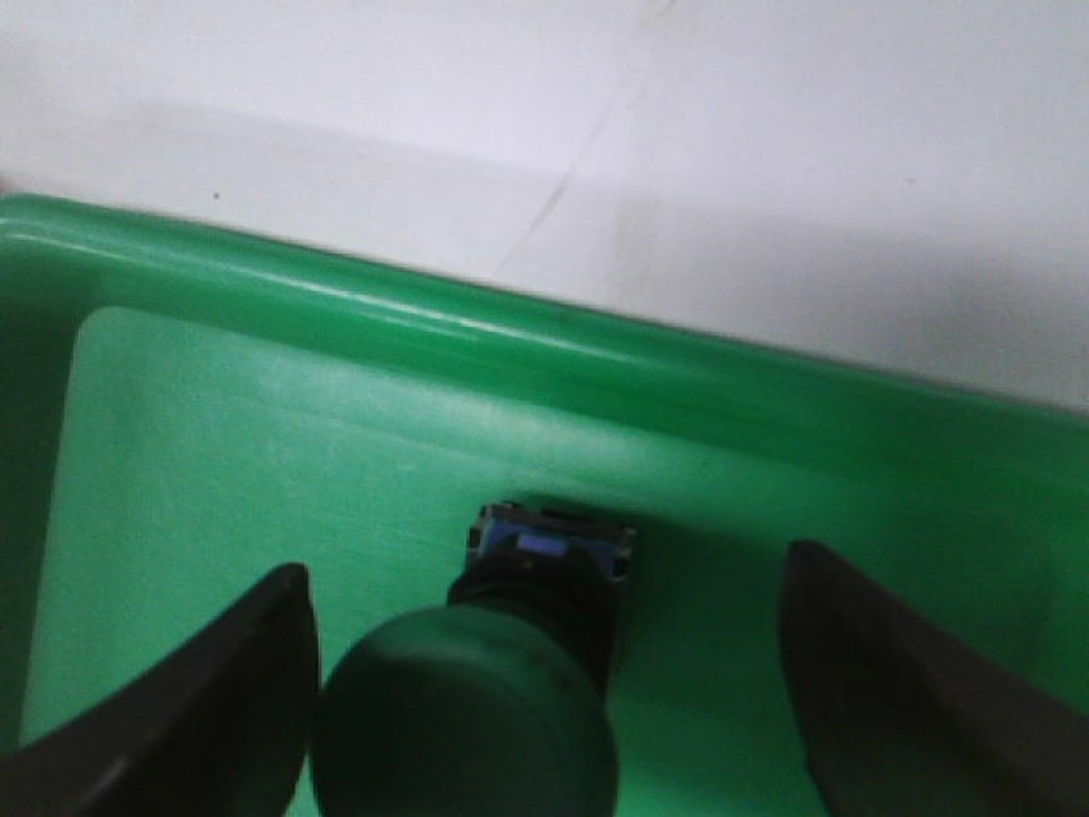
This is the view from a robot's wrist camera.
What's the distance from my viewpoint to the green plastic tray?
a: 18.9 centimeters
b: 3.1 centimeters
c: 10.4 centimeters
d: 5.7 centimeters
a
